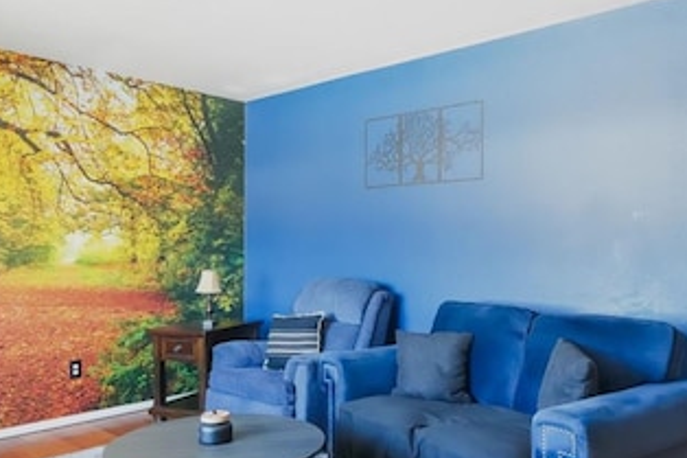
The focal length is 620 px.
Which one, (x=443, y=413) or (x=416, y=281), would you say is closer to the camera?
(x=443, y=413)

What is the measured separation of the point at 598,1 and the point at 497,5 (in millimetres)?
498

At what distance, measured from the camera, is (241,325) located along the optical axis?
4.49 meters

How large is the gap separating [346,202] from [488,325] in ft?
5.69

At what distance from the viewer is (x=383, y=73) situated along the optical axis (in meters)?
4.30

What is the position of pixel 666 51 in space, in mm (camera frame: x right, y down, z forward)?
(1589, -867, 2955)

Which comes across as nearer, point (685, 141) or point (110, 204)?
point (685, 141)

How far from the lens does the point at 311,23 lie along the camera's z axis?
352 cm

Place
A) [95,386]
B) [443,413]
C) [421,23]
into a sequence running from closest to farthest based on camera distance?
[443,413]
[421,23]
[95,386]

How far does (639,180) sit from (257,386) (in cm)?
234

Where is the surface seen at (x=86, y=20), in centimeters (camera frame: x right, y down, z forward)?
(-139, -113, 354)

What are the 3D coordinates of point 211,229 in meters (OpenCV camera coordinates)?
(-1.05, 0.01, 5.12)

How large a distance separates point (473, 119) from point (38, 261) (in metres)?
2.97

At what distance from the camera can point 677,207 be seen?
9.50 ft

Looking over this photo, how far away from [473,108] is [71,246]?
9.33ft

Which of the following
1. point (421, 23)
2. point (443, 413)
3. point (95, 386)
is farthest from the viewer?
point (95, 386)

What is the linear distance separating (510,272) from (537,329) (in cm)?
69

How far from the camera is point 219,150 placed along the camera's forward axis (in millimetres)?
5211

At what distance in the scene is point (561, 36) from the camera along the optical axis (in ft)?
11.0

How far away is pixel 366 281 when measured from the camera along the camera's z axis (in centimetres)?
422

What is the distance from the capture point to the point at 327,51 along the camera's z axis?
403 cm

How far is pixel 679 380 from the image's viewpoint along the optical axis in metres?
2.52
